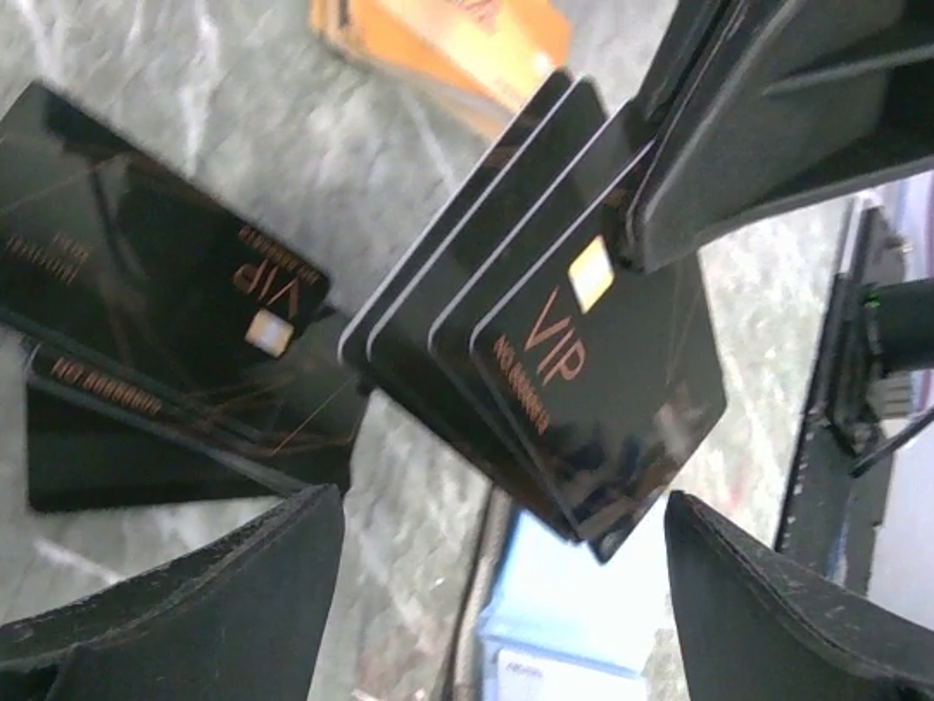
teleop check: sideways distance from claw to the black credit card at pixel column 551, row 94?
0.9 centimeters right
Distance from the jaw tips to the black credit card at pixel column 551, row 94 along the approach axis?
3.2 centimeters
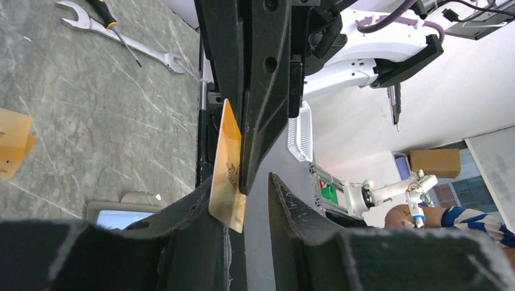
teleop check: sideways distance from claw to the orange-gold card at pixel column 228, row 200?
0.9 centimeters left
